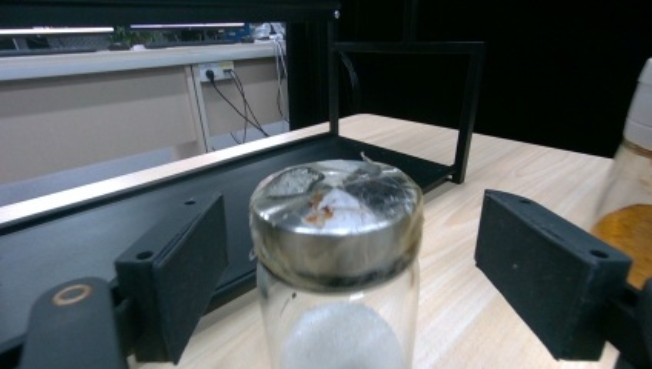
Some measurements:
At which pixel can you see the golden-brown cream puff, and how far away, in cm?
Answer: golden-brown cream puff not found
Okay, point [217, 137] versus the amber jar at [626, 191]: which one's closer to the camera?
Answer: amber jar at [626, 191]
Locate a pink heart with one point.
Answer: no pink heart in view
